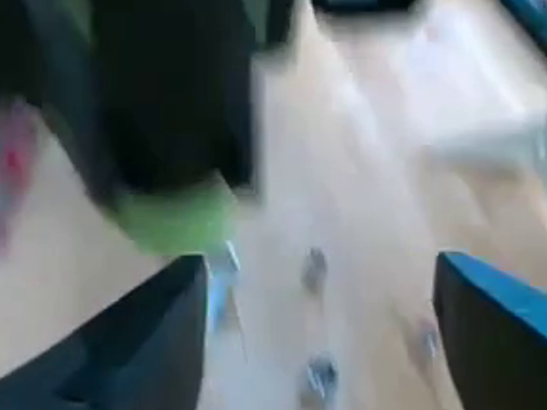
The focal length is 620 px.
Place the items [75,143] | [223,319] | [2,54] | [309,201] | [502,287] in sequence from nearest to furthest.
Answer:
[502,287] → [75,143] → [2,54] → [223,319] → [309,201]

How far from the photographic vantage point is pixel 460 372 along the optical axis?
9.8 cm

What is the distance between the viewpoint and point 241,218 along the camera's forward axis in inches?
14.94

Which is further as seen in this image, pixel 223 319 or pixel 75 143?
pixel 223 319

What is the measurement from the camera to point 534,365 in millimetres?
75

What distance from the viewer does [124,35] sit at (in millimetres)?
100

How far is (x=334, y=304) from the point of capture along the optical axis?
34.9cm

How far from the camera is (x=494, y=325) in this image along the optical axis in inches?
3.32

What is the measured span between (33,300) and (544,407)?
11.76 inches

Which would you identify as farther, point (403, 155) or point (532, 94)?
point (532, 94)

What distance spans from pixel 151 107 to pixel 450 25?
504 mm

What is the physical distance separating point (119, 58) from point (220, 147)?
25mm

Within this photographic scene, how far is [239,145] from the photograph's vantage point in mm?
115

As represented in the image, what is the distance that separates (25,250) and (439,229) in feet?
0.82

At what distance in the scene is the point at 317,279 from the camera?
358 millimetres

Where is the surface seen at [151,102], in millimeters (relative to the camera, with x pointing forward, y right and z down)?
(109, -22, -18)

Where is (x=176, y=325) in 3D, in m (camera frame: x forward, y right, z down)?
(0.084, -0.013, 0.016)

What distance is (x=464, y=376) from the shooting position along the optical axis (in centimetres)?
9.6

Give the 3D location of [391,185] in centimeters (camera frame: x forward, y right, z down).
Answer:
(41.4, 7.9, -1.3)

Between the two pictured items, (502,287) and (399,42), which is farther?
(399,42)

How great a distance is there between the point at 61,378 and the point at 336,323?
0.942ft

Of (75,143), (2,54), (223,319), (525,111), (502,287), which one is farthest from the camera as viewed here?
(525,111)
